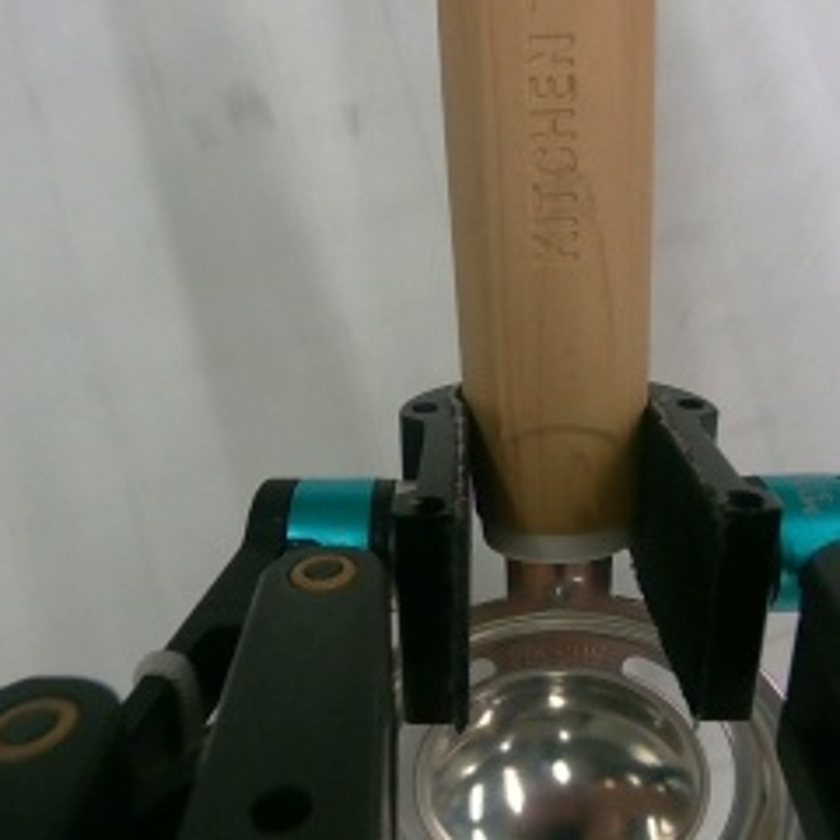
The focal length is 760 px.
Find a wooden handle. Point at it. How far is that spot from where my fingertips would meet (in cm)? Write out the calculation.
Where the fingertips would meet: pixel (531, 477), depth ≈ 11.2 cm
Wooden handle: pixel (547, 61), depth ≈ 8.5 cm
Forward = object depth − fingertip depth = 8.5 − 11.2 = -2.7 cm
Right of the fingertips ≈ 0.0 cm
Down from the fingertips ≈ -4.9 cm
Straight-line distance = √(forward² + right² + down²) = √((-2.7)² + 0.0² + (-4.9)²) = 5.6 cm
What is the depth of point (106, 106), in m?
0.147
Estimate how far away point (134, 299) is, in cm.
14.3
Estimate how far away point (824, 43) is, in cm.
14.6
